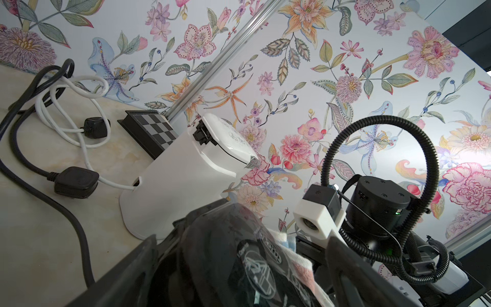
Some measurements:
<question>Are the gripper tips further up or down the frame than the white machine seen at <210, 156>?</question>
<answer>The gripper tips are further down in the frame.</answer>
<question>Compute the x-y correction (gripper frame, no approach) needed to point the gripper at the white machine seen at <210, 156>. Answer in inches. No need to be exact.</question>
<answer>To line the gripper up with the white machine seen at <210, 156> in its own frame, it should move 2 in to the left and 2 in down.</answer>
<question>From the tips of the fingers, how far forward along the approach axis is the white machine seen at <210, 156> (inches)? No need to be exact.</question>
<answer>The fingertips would come level with the white machine seen at <210, 156> after a forward move of 7 in.</answer>
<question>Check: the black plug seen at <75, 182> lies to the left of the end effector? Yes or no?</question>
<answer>yes</answer>
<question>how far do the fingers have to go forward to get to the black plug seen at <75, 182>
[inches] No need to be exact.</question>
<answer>For the fingertips to be even with the black plug seen at <75, 182>, the arm must advance 5 in.</answer>
